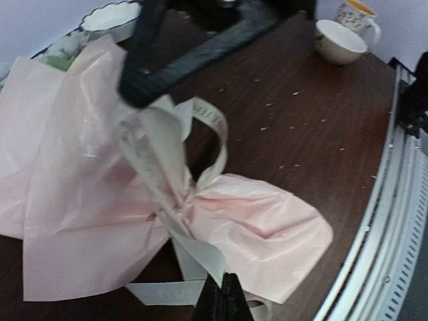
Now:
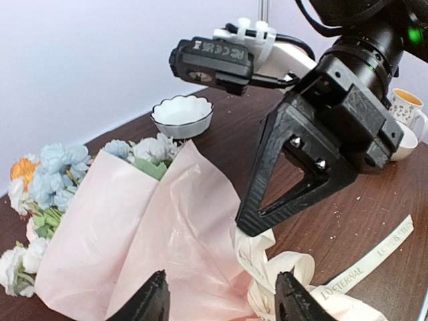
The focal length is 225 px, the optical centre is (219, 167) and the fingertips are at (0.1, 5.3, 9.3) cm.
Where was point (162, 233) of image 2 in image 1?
[72, 124]
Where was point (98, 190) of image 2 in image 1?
[15, 95]
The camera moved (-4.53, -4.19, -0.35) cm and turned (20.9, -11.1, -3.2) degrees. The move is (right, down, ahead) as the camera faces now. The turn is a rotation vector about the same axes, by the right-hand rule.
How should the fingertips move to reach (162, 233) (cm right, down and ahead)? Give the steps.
Match in image 1: (72, 124)
Lens distortion: too large to triangulate
Depth: about 21.4 cm
Right of the camera: about -5.8 cm
Down from the camera: about 6.6 cm
Offset = (right, down, depth) - fingertips = (-5.8, 6.6, 21.4) - (0.1, 5.3, 9.3) = (-5.9, 1.3, 12.1) cm
Between the fingers? no
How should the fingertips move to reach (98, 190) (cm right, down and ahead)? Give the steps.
Match in image 1: (15, 95)
Lens distortion: too large to triangulate
Depth: about 22.0 cm
Right of the camera: about -13.2 cm
Down from the camera: about 2.6 cm
Offset = (right, down, depth) - fingertips = (-13.2, 2.6, 22.0) - (0.1, 5.3, 9.3) = (-13.3, -2.7, 12.7) cm
Between the fingers? no
